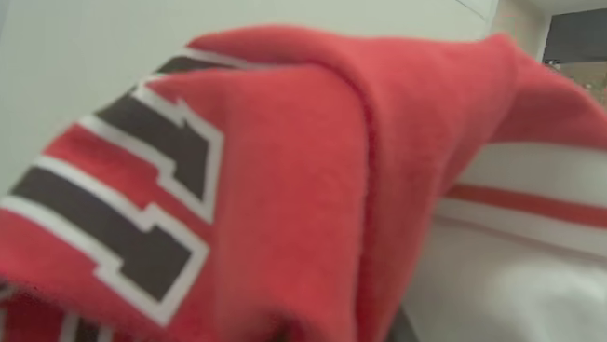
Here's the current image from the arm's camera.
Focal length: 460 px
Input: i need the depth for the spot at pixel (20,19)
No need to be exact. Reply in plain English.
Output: From where the picture was taken, the spot at pixel (20,19) is about 0.61 meters away.
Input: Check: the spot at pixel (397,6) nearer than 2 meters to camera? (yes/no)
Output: Yes.
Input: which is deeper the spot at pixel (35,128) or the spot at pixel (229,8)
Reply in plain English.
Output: Ranking the spot at pixel (35,128) and the spot at pixel (229,8) by depth, the farther comes out as the spot at pixel (229,8).
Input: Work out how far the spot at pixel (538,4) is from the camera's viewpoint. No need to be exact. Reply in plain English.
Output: From the lens, the spot at pixel (538,4) is about 4.49 meters away.
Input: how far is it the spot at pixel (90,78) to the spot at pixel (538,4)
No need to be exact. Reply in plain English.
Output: The 3D distance between the spot at pixel (90,78) and the spot at pixel (538,4) comes to 4.88 meters.
